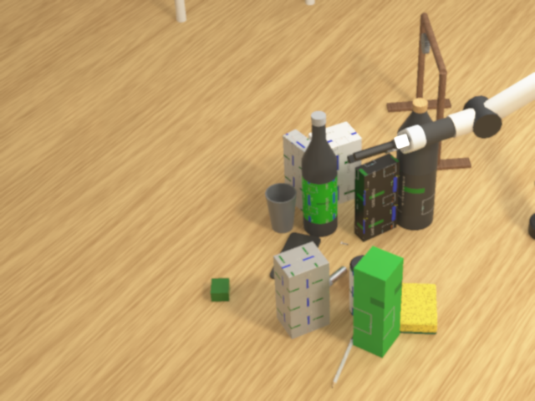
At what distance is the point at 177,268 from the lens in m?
2.23

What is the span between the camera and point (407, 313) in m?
2.06

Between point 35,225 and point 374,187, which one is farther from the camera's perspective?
point 35,225

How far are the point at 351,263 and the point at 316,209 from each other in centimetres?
24.0

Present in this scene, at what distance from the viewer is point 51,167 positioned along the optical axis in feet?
8.26

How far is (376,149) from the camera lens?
200.9cm

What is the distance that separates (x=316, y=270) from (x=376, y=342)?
184mm

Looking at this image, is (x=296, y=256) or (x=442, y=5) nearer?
(x=296, y=256)

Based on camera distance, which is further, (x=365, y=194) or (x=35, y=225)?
(x=35, y=225)

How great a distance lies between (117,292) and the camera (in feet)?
7.16

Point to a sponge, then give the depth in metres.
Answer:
(419, 309), 2.066 metres

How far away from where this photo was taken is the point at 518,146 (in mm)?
2497

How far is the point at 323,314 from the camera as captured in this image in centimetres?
205.9

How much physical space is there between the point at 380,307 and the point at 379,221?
14.30 inches

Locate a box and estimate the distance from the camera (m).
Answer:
[302, 290], 1.988 m

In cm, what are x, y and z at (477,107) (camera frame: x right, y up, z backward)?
(41.6, 18.5, -206.7)

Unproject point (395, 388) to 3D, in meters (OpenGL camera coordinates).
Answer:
(0.240, -0.352, -1.957)

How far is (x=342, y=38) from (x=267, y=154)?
555 mm

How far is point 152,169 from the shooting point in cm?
249.6
